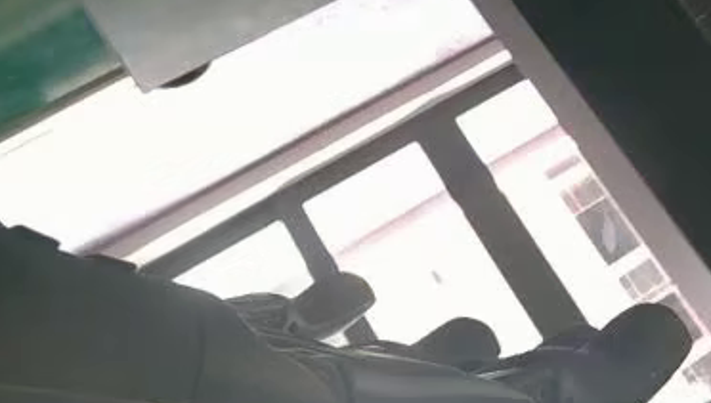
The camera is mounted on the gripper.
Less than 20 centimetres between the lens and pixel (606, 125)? no
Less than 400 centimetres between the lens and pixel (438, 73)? yes
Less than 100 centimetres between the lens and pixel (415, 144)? no
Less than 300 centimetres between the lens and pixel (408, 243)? yes
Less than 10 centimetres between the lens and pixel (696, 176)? no
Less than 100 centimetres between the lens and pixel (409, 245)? no
